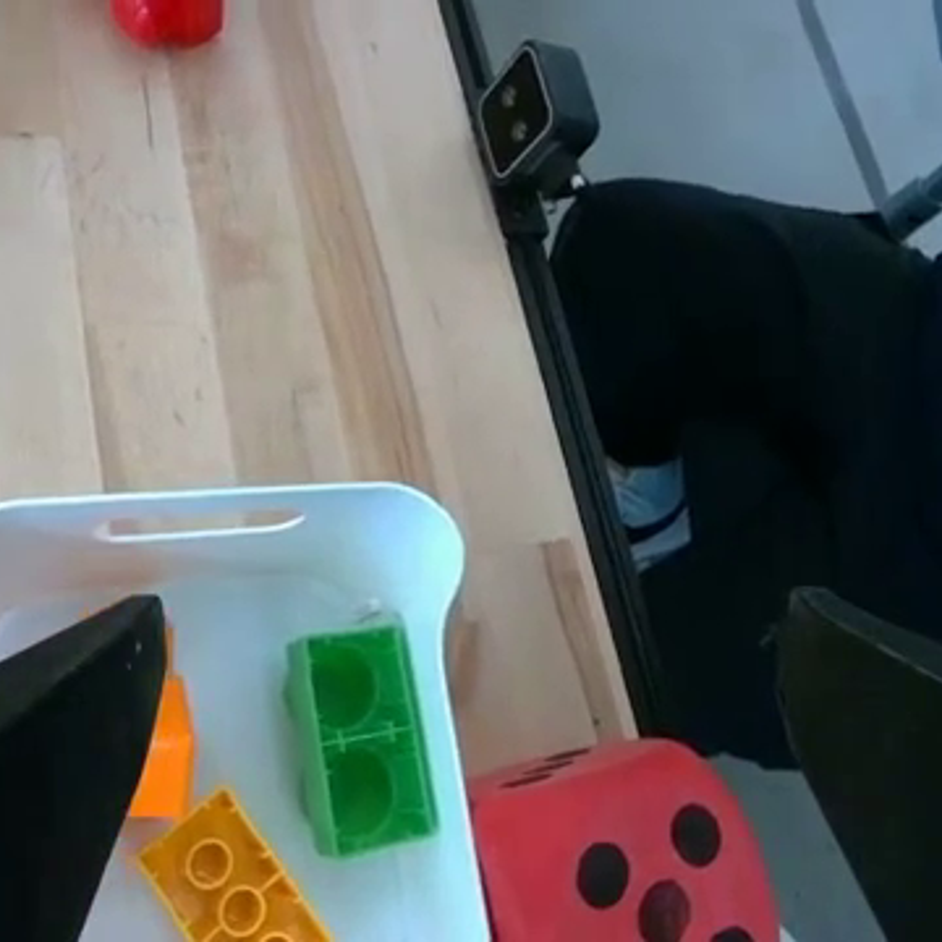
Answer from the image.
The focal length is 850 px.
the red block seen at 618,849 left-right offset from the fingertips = right by 5 centimetres
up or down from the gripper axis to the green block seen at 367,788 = down
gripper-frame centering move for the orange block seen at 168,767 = left by 6 centimetres and down by 8 centimetres
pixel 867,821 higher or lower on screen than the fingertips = lower
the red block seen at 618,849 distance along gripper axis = 8 centimetres
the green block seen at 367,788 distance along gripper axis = 11 centimetres
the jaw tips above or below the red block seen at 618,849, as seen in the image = above
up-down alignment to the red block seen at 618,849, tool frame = down by 12 centimetres
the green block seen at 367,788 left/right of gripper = left
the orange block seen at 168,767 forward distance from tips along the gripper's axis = 7 centimetres
